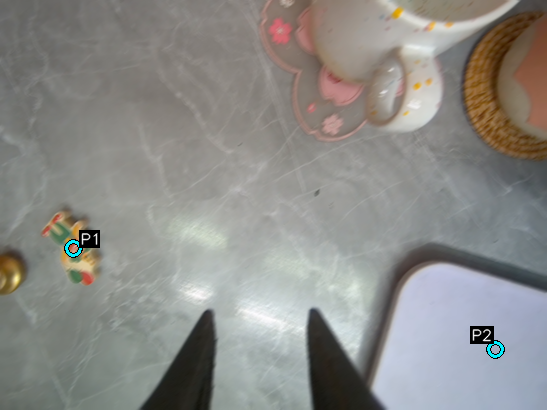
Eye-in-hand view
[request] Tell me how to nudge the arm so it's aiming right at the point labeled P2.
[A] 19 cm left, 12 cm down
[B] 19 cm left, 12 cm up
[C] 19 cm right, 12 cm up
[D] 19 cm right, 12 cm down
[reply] [D] 19 cm right, 12 cm down
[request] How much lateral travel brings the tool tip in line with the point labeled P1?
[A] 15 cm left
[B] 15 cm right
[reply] [A] 15 cm left
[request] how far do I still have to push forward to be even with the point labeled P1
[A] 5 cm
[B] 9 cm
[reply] [B] 9 cm
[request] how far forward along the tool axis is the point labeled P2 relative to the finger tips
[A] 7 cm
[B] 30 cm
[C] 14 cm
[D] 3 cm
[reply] [A] 7 cm
